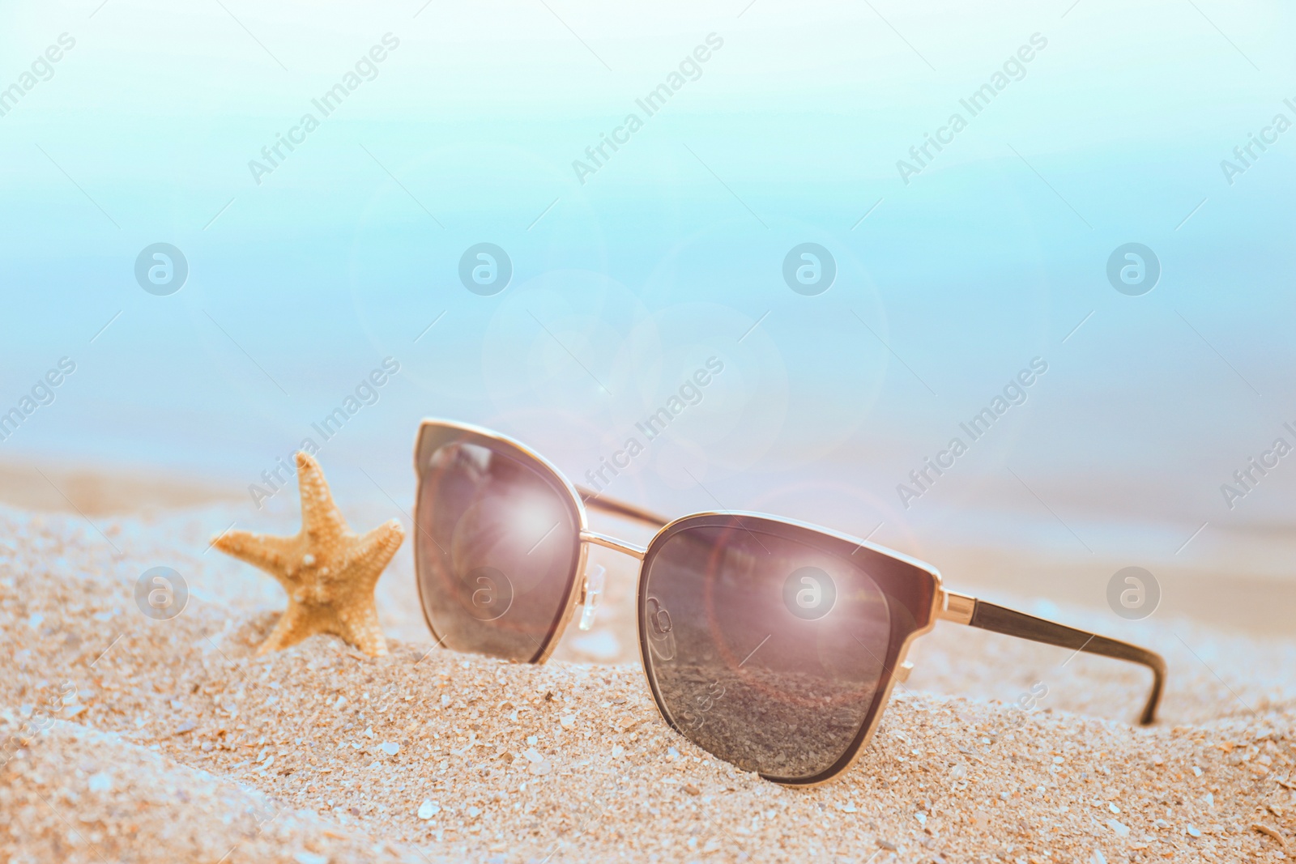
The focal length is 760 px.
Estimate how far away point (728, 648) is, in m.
0.16
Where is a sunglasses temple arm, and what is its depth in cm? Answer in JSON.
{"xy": [1059, 639], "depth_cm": 14.7}
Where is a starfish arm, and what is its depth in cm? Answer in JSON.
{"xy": [317, 501], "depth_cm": 19.0}
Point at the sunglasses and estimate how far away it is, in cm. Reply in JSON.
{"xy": [705, 606], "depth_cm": 16.4}
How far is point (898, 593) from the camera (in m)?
0.14
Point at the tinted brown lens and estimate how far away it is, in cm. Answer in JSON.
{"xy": [762, 647], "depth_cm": 15.7}
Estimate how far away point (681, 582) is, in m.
0.17
